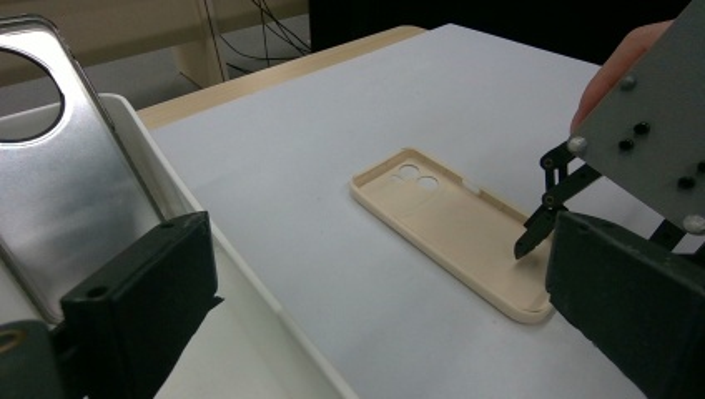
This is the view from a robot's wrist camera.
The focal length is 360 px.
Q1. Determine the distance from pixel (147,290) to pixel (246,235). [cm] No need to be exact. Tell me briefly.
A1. My estimate is 20 centimeters.

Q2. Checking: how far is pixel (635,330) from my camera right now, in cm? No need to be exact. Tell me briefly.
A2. It's 7 centimeters away.

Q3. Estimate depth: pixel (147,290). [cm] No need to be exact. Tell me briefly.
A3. The depth is 7 centimeters.

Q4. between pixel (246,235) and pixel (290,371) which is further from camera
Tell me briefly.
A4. My answer is pixel (246,235).

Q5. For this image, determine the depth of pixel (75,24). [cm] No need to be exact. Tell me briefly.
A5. Somewhere near 126 centimeters.

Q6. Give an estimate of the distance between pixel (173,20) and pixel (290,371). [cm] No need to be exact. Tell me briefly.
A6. About 166 centimeters, straight-line.

